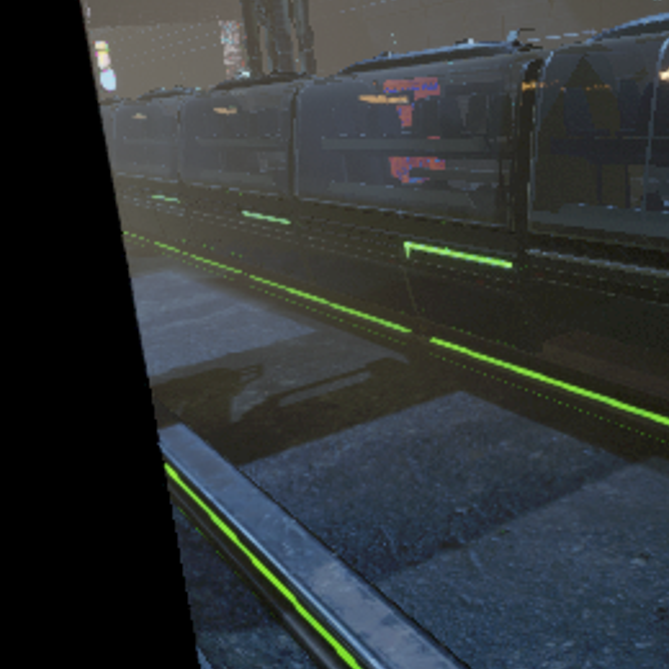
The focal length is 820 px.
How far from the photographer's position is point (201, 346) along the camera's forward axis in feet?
67.2

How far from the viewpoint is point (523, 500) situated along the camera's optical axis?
1143 cm

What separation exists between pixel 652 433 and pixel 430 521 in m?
4.08

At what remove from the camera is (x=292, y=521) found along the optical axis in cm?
1024

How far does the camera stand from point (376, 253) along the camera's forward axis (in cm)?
1727

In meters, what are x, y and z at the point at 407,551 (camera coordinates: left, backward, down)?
(-0.98, -10.59, 2.74)

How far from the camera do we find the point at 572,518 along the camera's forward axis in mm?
10821

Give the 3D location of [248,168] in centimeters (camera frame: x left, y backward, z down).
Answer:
(269, -2663, -543)

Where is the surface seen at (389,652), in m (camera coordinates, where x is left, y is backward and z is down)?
(-0.54, -7.71, 2.90)

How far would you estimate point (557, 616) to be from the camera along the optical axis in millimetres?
8995

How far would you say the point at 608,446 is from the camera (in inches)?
498

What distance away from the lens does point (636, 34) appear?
11.4 m

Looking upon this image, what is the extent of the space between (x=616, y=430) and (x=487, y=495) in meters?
2.86

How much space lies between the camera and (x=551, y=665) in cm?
829
